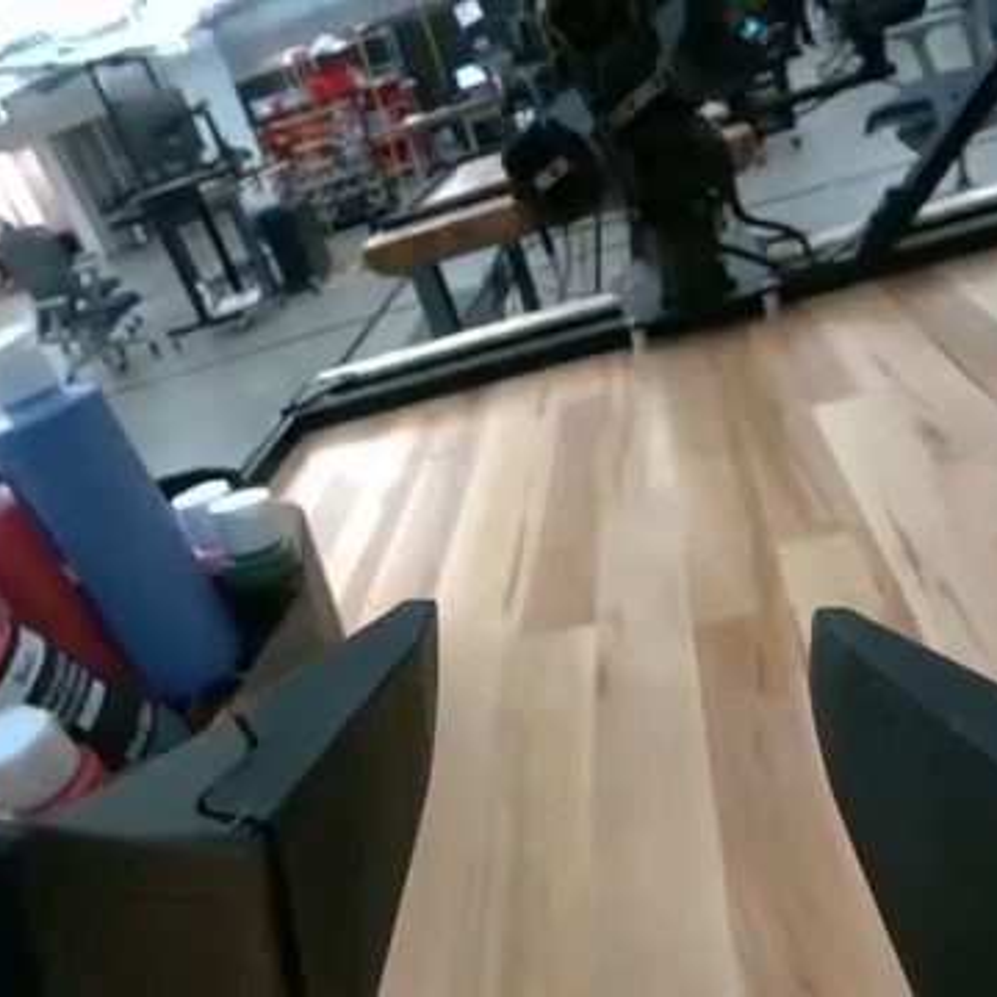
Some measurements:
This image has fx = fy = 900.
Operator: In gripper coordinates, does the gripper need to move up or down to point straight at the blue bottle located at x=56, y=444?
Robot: Down
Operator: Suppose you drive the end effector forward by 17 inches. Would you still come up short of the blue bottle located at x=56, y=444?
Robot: No
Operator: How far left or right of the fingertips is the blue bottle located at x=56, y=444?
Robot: Left: 8.0 inches
